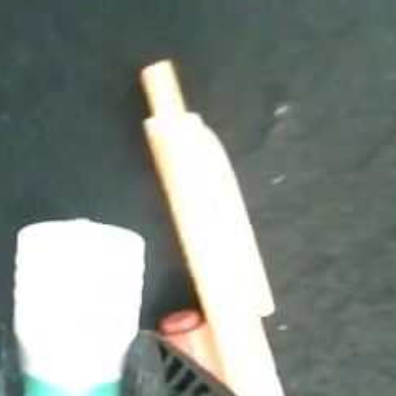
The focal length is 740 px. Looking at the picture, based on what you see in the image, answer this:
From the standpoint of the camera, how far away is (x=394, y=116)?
18.3 cm

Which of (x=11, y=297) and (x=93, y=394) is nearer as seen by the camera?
(x=93, y=394)

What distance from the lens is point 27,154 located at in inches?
6.64

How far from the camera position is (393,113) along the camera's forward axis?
183 millimetres

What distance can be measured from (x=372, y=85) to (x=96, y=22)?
6.6 cm

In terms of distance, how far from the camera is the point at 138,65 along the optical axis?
172mm

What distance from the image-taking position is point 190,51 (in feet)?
0.569

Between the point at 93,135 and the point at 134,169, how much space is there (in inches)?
0.48

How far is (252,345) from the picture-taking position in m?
0.171

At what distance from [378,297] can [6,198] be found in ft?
0.305

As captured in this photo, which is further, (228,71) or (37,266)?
(228,71)

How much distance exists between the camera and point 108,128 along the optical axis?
171mm

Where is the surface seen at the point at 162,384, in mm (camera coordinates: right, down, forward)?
(-6, 31, 120)

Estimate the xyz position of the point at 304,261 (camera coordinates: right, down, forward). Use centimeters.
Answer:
(2.5, 1.5, 18.2)

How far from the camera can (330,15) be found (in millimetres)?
179

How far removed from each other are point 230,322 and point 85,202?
43 millimetres
